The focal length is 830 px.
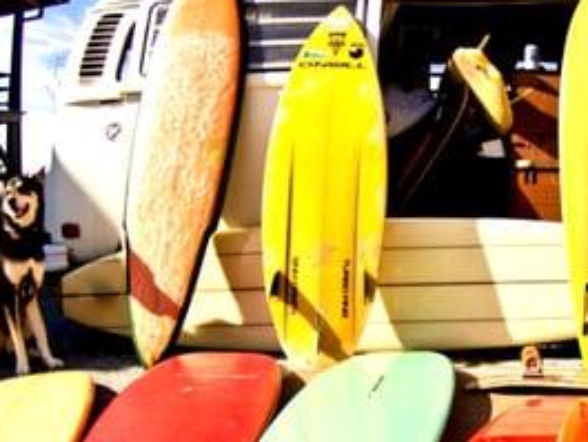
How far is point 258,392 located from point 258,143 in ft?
5.96

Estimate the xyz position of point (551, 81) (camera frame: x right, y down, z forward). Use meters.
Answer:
(1.65, -0.91, 5.20)

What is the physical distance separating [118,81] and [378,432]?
327 cm

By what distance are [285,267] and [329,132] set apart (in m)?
0.81

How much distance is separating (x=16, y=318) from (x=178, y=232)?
99 centimetres

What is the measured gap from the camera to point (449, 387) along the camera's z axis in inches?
142

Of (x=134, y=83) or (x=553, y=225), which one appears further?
(x=134, y=83)

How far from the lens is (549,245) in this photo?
179 inches

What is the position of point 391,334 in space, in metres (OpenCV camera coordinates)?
(0.55, 0.64, 4.68)

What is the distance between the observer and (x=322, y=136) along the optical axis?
4688 mm

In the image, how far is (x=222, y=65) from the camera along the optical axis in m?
5.07

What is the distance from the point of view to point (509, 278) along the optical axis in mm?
4556

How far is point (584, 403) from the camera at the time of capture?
346 centimetres

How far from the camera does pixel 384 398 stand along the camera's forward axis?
141 inches

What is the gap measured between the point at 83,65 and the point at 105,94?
371 millimetres

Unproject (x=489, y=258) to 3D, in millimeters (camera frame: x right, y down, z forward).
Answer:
(1099, 212, 4582)

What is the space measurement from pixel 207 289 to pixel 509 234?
1.77 meters

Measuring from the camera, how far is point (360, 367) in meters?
3.98

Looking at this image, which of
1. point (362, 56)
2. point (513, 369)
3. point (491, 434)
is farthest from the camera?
point (362, 56)

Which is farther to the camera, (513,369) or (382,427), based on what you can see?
(513,369)

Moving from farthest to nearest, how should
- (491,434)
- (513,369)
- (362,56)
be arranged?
(362,56)
(513,369)
(491,434)

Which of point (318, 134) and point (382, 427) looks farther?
point (318, 134)

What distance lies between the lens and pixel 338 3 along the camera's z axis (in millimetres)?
5264
